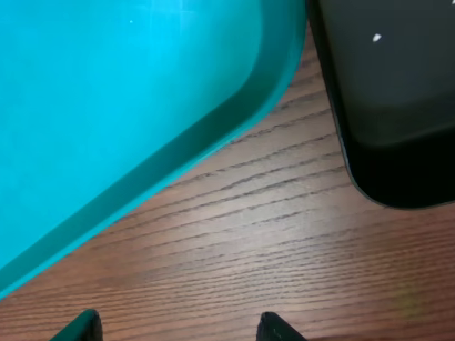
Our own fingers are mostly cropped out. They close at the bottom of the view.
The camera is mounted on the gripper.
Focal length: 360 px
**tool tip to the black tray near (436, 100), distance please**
146 millimetres

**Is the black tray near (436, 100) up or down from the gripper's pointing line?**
up

